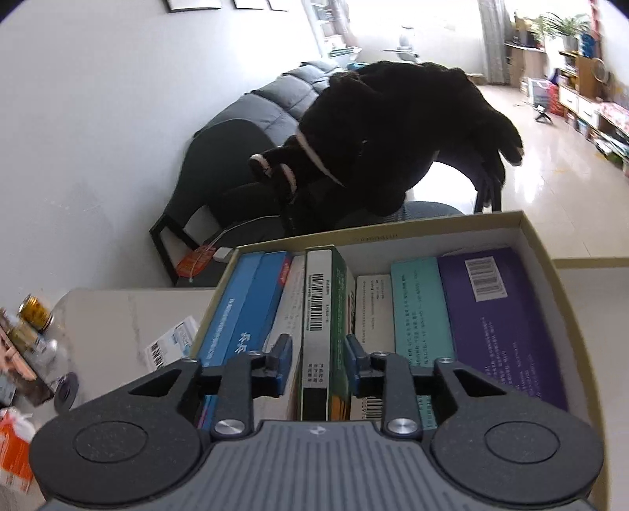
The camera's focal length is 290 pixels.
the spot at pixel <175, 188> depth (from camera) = 100 cm
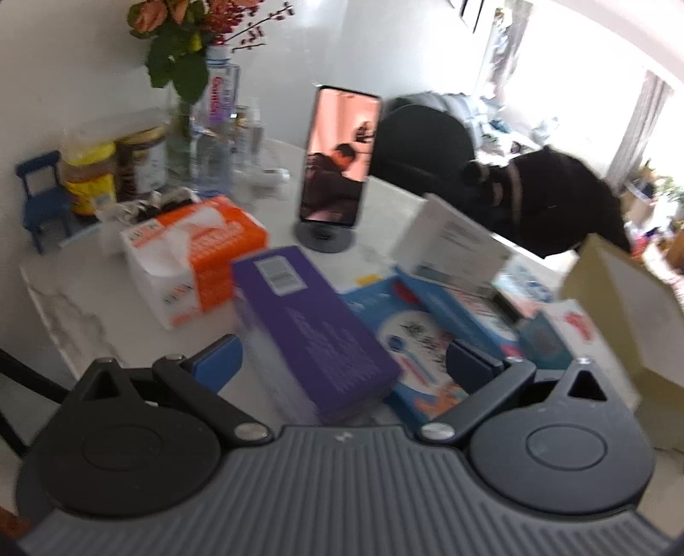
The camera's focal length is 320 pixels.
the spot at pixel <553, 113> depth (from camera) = 328 cm
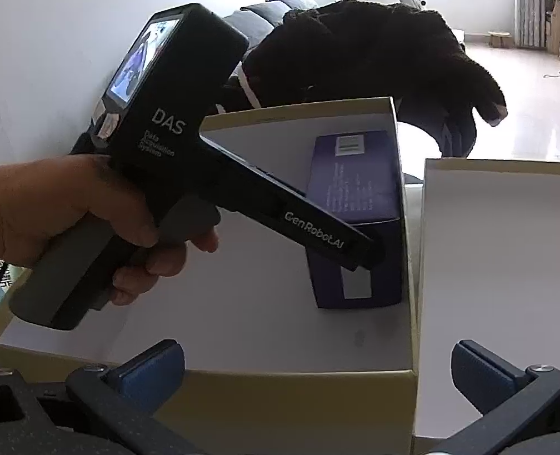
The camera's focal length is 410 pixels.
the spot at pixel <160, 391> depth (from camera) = 11 cm
